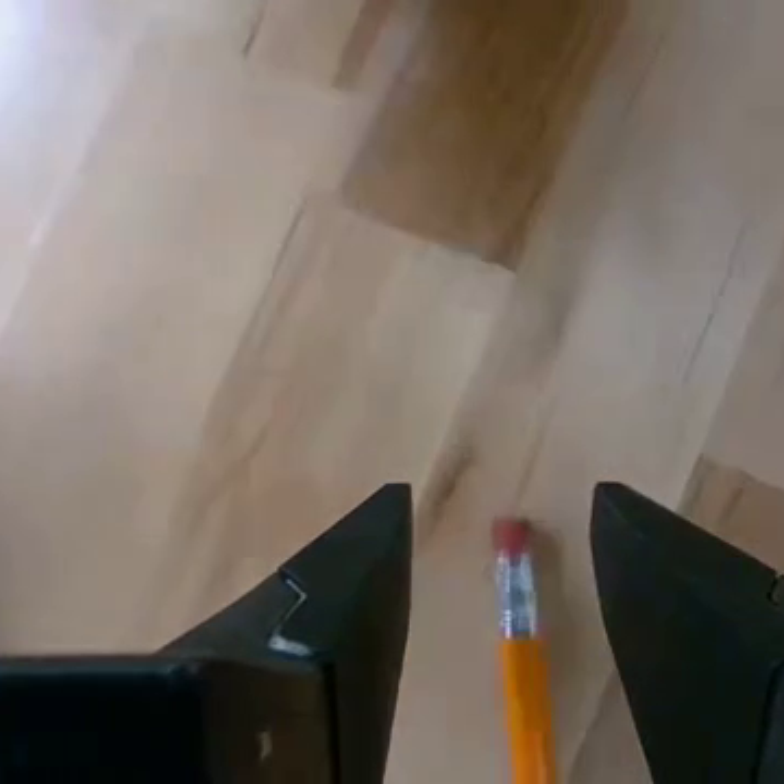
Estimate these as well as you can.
how much to move the arm left or right and up or down so it lines up with the pencil near (525, 687)
I need it in centimetres.
Answer:
0.3 centimeters to the right and 3.3 centimeters down, roughly.
